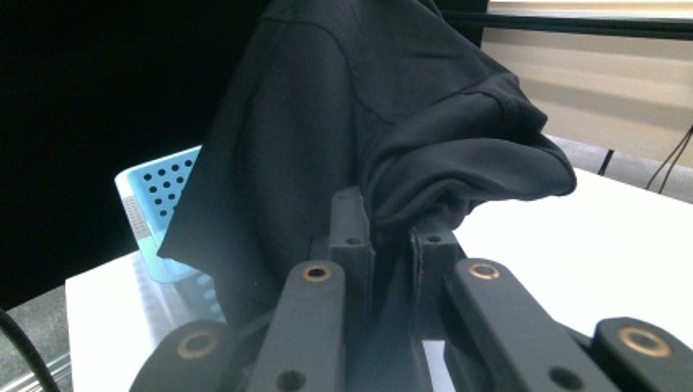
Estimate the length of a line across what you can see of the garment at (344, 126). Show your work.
Real span ≈ 14.8 cm
Opposite edges: (183, 191), (499, 65)
Apparent span = √((499 - 183)² + (191 - 65)²) = 340 px
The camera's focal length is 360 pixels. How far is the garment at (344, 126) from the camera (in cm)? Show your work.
Depth = focal length × real span / apparent span = 360 × 14.8 / 340 = 15.7 cm
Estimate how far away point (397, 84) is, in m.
0.147
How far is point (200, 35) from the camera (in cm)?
89.5
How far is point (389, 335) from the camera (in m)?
0.090
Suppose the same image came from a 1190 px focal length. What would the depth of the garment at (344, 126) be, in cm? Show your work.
Depth = focal length × real span / apparent span = 1190 × 14.8 / 340 = 51.8 cm
